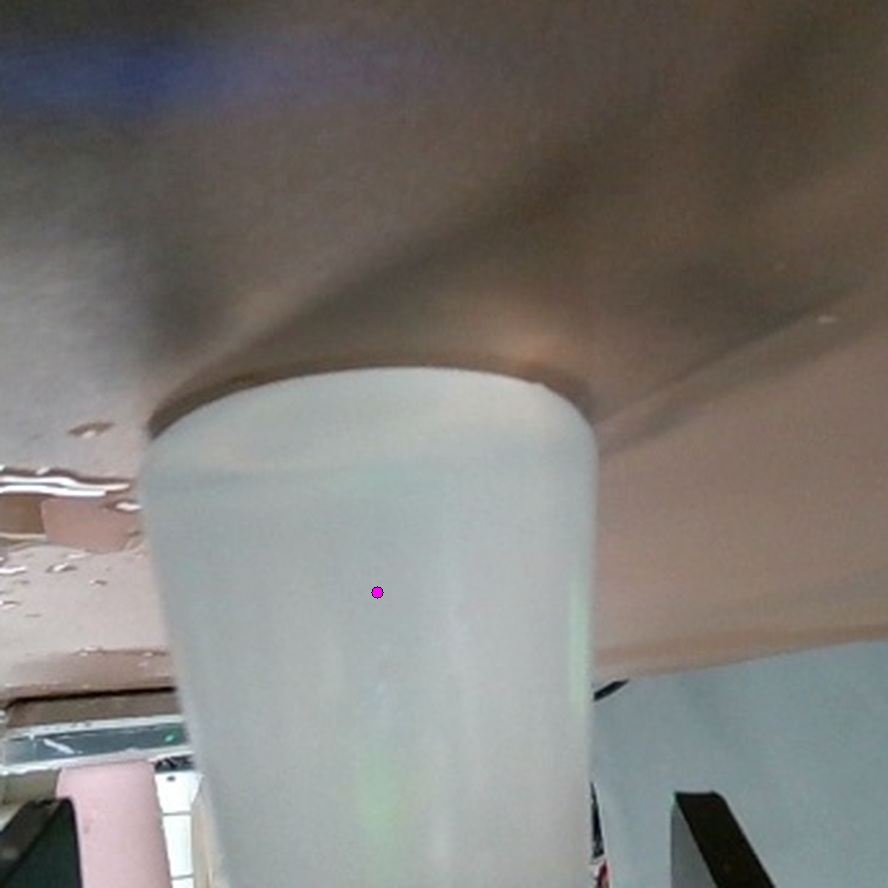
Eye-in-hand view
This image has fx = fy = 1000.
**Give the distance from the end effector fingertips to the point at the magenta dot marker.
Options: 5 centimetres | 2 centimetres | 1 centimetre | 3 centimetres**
5 centimetres

